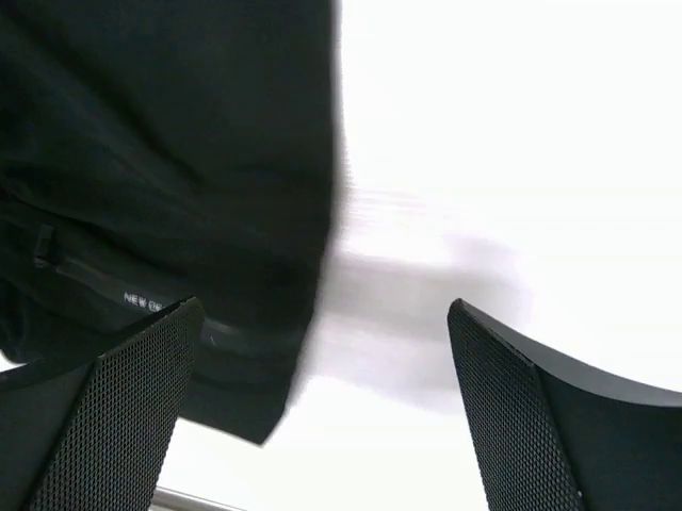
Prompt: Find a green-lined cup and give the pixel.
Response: I don't see a green-lined cup.

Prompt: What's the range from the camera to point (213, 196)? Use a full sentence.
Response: From the viewpoint of this photo, point (213, 196) is 219 mm away.

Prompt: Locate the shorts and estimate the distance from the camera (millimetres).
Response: (160, 160), 217 mm

